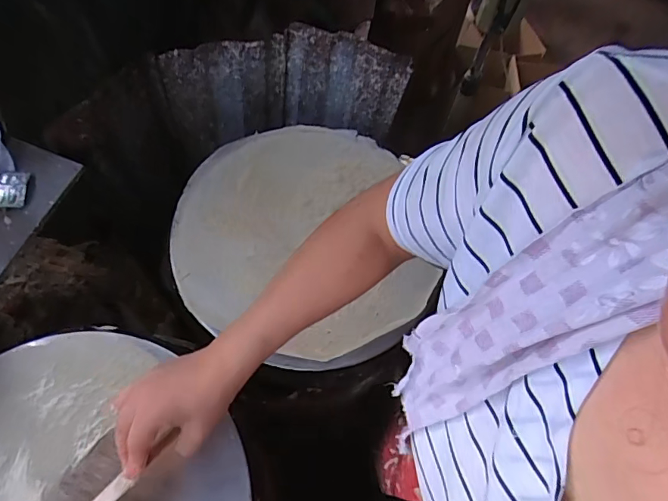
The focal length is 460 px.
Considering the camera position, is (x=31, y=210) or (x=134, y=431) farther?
(x=31, y=210)

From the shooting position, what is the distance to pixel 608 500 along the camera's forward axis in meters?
0.210

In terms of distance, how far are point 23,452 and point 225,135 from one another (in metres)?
0.627

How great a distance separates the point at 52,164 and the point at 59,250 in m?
0.235

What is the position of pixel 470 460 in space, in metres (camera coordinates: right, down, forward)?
(0.082, 0.128, 0.287)

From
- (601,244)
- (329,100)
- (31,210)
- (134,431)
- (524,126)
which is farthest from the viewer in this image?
(329,100)

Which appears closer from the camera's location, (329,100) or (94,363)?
(94,363)

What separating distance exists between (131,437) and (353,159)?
0.477 meters

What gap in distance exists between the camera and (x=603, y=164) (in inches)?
8.32

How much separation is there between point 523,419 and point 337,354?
0.325 meters

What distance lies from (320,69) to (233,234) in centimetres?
34.3

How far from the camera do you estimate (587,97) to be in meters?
0.220

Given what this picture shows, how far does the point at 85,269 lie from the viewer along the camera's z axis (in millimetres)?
788

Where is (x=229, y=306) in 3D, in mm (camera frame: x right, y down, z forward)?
(-132, 70, 575)

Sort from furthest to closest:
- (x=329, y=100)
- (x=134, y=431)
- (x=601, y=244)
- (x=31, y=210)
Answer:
(x=329, y=100) → (x=31, y=210) → (x=134, y=431) → (x=601, y=244)

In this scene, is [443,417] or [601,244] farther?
[443,417]

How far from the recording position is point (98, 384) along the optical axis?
481 mm

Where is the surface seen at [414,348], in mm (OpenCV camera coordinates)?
(55, 68, 325)

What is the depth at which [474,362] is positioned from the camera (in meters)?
0.266

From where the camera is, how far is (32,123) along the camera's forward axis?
967 millimetres

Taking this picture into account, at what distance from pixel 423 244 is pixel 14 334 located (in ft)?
2.149

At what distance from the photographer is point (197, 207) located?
2.116 feet

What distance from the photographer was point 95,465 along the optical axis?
448mm
